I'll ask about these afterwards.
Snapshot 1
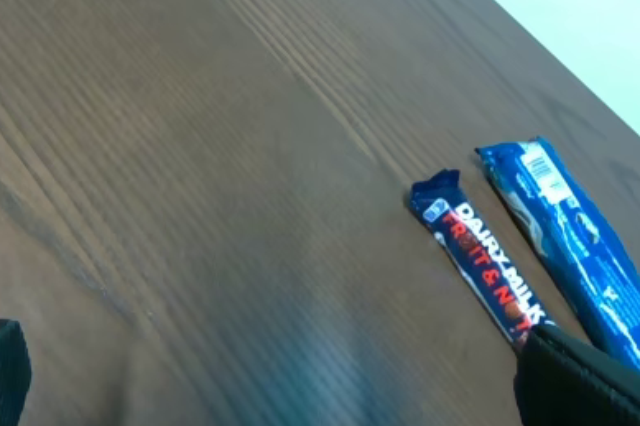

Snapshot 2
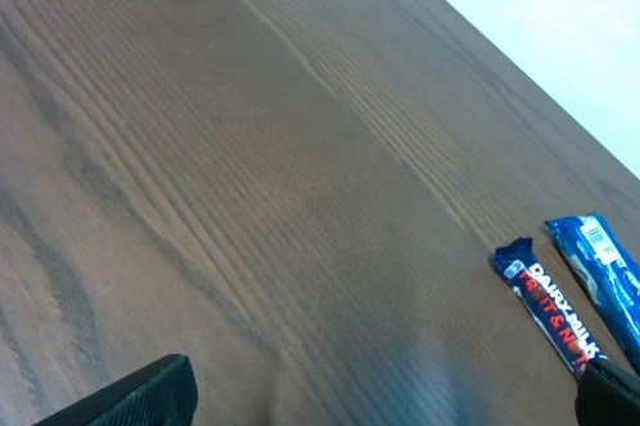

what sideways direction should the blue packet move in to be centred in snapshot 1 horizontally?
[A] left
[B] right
A
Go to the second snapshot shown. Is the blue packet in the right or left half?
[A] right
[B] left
A
